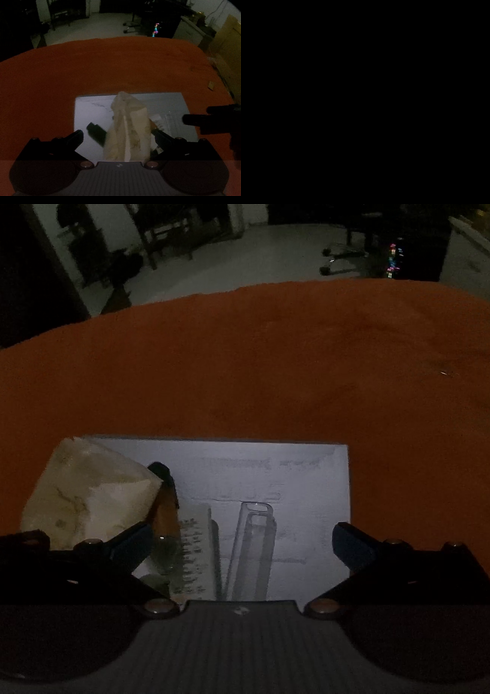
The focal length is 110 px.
- How far would I have to move to get from the point at (162, 99) to the orange tablecloth located at (105, 65) in a straight line (centimeters)? Number only.
= 28.2
- For the log: distance between the point at (91, 78) and the point at (58, 36) (centimeters)? Number only.
= 180.1
- I need to know if the orange tablecloth located at (105, 65) is closer than 87 cm to the camera.
= yes
- The point at (42, 81) or the point at (67, 179): which one is farther away from the camera?
= point at (42, 81)
